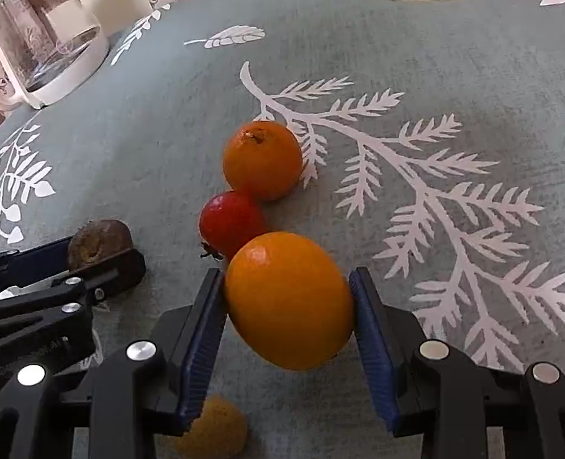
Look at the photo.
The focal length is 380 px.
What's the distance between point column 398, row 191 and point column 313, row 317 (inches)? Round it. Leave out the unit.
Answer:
3
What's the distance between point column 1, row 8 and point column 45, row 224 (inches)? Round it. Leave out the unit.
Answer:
13
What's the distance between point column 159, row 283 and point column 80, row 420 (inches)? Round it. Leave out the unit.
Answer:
5
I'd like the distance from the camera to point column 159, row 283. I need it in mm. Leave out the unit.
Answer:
182
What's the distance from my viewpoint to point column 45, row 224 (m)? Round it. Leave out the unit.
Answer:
0.25
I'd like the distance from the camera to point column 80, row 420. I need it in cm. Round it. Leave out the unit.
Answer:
7
